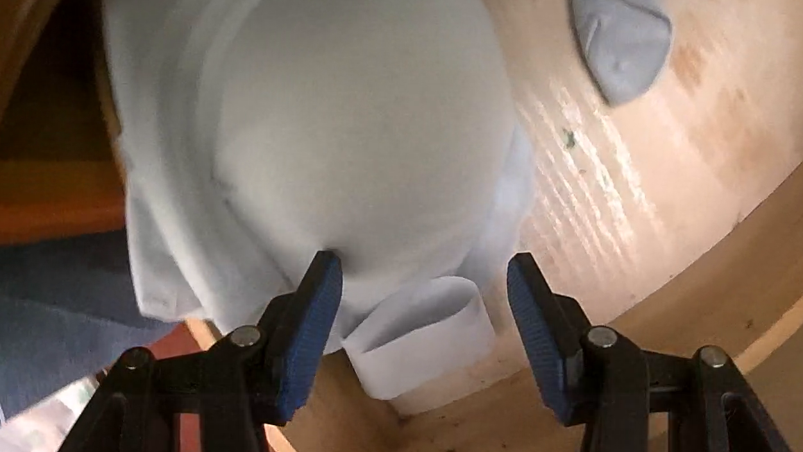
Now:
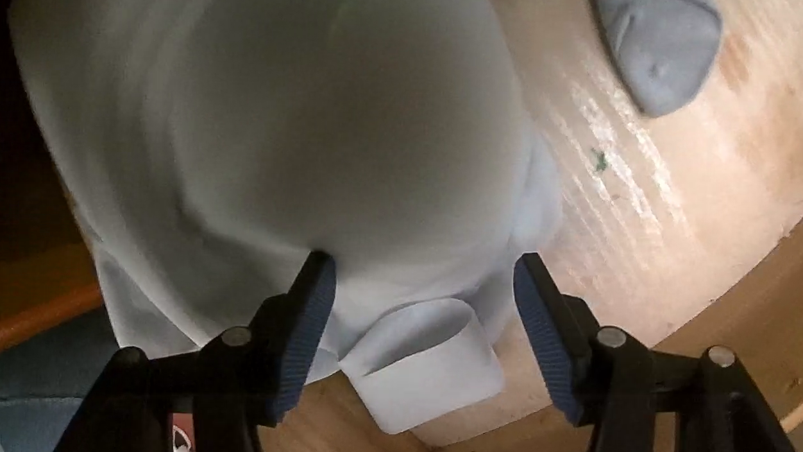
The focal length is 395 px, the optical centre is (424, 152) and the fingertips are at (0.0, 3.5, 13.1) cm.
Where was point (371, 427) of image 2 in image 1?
[358, 393]
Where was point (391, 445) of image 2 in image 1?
[372, 411]
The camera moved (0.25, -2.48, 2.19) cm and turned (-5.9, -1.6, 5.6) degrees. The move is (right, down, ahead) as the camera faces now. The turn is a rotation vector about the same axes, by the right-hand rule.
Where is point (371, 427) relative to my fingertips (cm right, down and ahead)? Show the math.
In image 1: (358, 393)
Lens distortion: too large to triangulate
Depth by eye ~ 13.8 cm
Right of the camera ~ -2.3 cm
Down from the camera ~ 11.7 cm
Offset = (right, down, depth) - fingertips = (-2.3, 11.7, 13.8) - (0.0, 3.5, 13.1) = (-2.3, 8.2, 0.7) cm
Would the fingertips close on that exact spot? no
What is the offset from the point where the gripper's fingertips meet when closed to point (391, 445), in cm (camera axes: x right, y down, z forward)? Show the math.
In image 1: (372, 411)
Lens distortion: too large to triangulate
Depth by eye ~ 13.7 cm
Right of the camera ~ -1.4 cm
Down from the camera ~ 12.7 cm
Offset = (right, down, depth) - fingertips = (-1.4, 12.7, 13.7) - (0.0, 3.5, 13.1) = (-1.4, 9.2, 0.6) cm
Would the fingertips close on that exact spot? no
